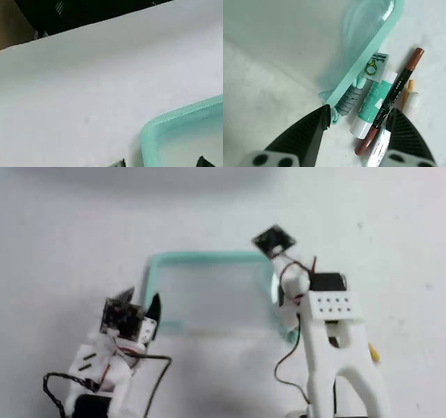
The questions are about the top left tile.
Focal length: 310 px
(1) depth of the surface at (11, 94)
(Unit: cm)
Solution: Roughly 36.4cm
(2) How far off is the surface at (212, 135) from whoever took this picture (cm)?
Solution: Roughly 24.4cm
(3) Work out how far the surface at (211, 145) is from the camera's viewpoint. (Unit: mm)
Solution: Roughly 237mm
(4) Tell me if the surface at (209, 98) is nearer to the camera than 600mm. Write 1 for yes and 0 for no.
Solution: 1
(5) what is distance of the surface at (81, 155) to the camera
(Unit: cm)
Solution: Roughly 26.6cm
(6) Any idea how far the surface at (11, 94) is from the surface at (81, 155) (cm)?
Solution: Roughly 14.0cm
